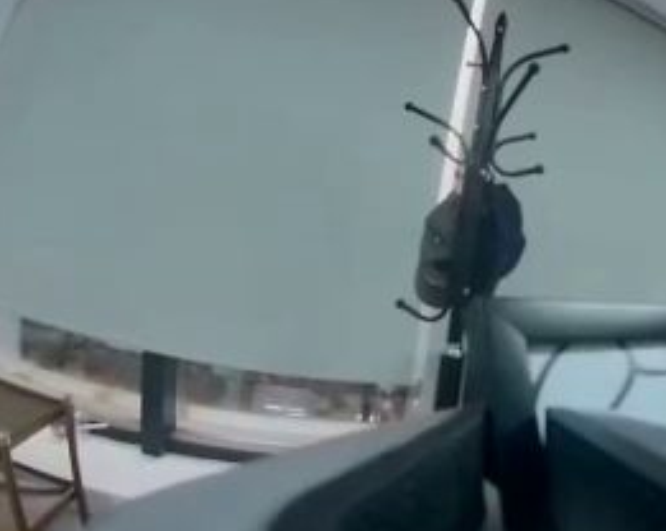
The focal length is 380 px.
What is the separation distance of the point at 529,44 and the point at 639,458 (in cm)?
150.0

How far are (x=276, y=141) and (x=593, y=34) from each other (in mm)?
1293

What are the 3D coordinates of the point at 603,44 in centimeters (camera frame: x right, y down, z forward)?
(102.5, -91.1, 112.3)

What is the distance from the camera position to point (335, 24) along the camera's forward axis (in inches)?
44.69

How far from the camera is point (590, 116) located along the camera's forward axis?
1.133m

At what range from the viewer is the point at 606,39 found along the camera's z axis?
1122mm

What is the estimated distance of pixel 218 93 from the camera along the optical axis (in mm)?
1147

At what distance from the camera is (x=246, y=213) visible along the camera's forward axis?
3.819ft

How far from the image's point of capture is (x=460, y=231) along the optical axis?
27.81 inches

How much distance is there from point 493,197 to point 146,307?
1.008 m

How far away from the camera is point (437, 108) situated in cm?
115.0

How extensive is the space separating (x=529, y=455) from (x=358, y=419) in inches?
52.37

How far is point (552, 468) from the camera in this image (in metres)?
0.088

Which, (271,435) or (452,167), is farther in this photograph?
(271,435)

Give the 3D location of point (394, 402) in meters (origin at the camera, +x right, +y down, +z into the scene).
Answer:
(0.189, 0.476, 1.326)

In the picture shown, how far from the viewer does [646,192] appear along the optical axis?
1.143 m

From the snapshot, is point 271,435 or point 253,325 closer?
point 253,325

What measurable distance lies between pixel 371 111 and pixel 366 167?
18.0 cm

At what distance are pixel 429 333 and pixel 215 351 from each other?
0.635 metres

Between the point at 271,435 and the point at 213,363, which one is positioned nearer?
the point at 213,363

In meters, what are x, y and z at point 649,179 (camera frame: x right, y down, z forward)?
(1.227, -0.329, 1.141)
